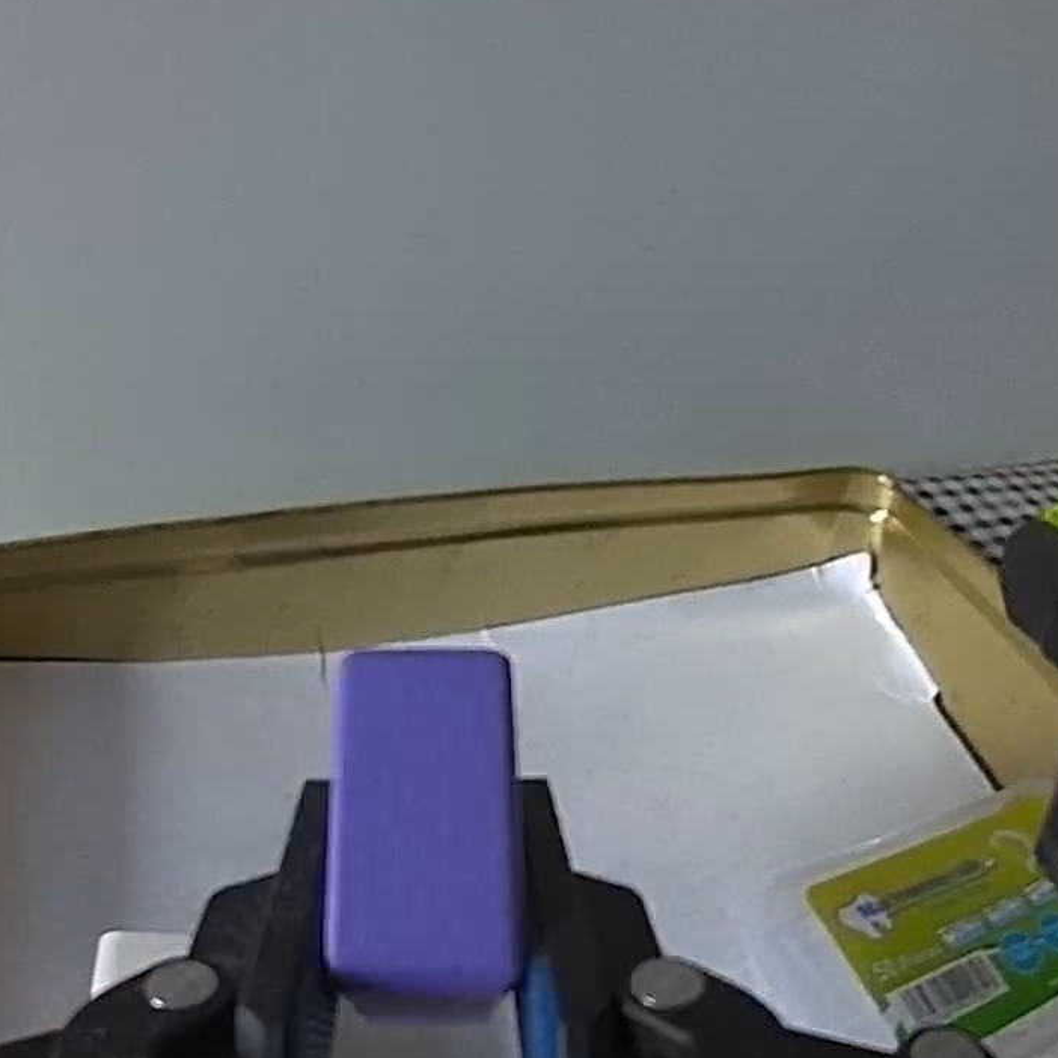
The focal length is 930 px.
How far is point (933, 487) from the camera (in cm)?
31.4
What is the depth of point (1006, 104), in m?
0.250
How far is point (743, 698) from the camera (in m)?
0.213
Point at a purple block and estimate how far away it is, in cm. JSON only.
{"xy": [421, 834], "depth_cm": 8.5}
